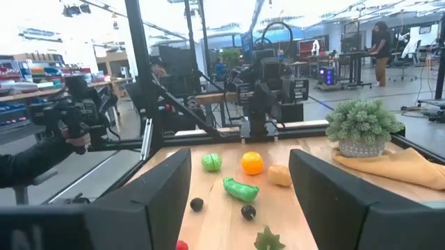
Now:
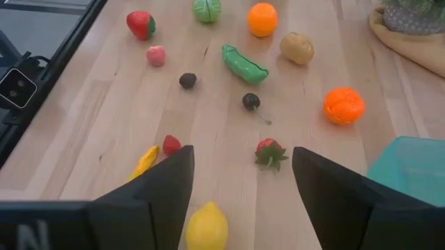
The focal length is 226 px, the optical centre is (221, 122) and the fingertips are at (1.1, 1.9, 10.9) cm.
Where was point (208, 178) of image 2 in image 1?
out of view
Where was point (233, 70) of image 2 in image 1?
[232, 194]
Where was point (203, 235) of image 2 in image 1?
out of view
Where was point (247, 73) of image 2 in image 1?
[243, 192]
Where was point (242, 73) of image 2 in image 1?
[239, 194]
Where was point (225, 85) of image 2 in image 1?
[227, 206]
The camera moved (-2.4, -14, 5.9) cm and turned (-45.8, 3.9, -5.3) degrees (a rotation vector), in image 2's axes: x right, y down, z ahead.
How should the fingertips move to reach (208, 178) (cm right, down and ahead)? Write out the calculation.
Same point in image 1: out of view, so can't triangulate
Depth ≈ 27.9 cm
Right of the camera = (x − centre x) × depth ÷ focal length = (208 − 221) × 27.9 ÷ 226 = -1.6 cm
Down from the camera = (y − centre y) × depth ÷ focal length = (178 − 122) × 27.9 ÷ 226 = 6.9 cm
Offset = (right, down, depth) − fingertips = (-1.6, 6.9, 27.9) − (1.1, 1.9, 10.9) = (-2.7, 5.0, 17.0) cm
Between the fingers? no
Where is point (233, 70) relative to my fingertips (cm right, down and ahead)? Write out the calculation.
Same point in image 1: (232, 194)
Lens distortion: small
Without the rotation = (232, 194) rotated by (45.8, -3.9, 5.3) degrees = (218, 1)
Parallax in y = 1 − 70 = -69 px
Pixels from centre = 1 − 122 = -121 px
Depth = (focal length × move down − pixels from centre × move ahead) ÷ parallax = (226 × (-14) − (-121) × 5.9) ÷ (-69) = (-3164 − (-713.9)) ÷ (-69) = -2450.1 ÷ (-69) = 35.5 cm
Right of the camera = (x − centre x) × depth ÷ focal length = (233 − 221) × 35.5 ÷ 226 = 1.9 cm
Down from the camera = (y − centre y) × depth ÷ focal length = (70 − 122) × 35.5 ÷ 226 = -8.2 cm
Offset = (right, down, depth) − fingertips = (1.9, -8.2, 35.5) − (1.1, 1.9, 10.9) = (0.8, -10.1, 24.6) cm
Between the fingers? no
